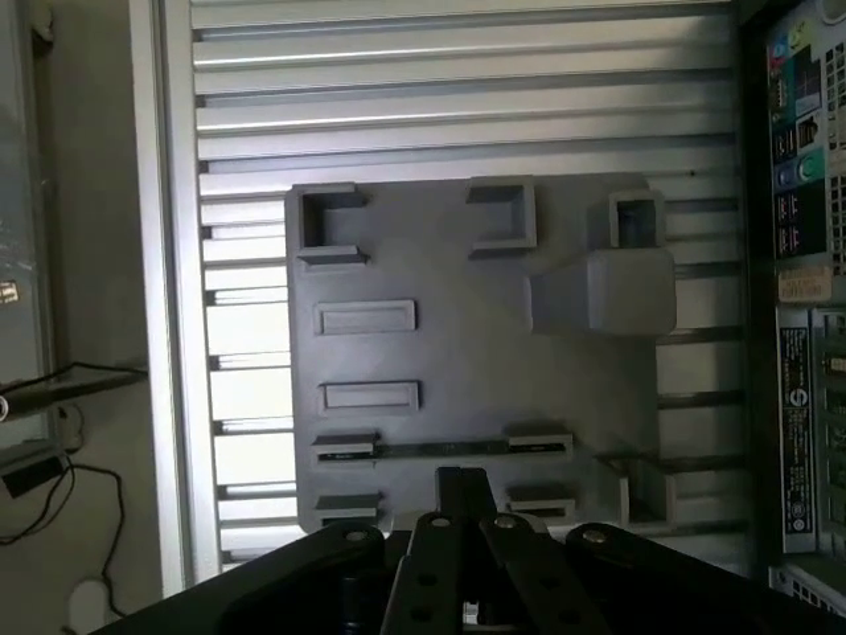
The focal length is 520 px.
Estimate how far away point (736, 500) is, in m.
0.317
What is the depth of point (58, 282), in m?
1.129
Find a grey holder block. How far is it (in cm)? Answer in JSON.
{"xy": [384, 316], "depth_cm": 30.0}
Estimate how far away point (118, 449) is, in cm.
116.3
